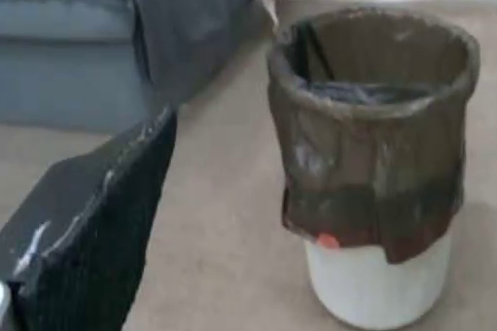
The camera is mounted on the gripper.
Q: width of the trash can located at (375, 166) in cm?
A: 20.9 centimeters
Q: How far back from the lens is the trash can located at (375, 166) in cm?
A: 49.1 centimeters
